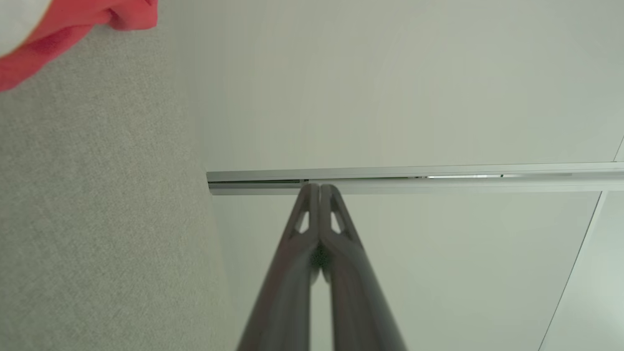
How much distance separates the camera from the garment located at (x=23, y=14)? The scene depth at the garment located at (x=23, y=14) is 10.4 centimeters.
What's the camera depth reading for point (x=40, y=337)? The camera is separated from point (x=40, y=337) by 16.6 centimeters.
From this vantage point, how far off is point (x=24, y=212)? The distance from the camera to point (x=24, y=212) comes out to 16.1 centimeters.
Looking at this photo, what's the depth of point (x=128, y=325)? Relative to the camera, point (x=128, y=325) sits at a depth of 23.7 centimeters.
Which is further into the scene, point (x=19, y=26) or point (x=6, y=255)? When point (x=19, y=26) and point (x=6, y=255) are compared by camera distance, the farther is point (x=6, y=255).
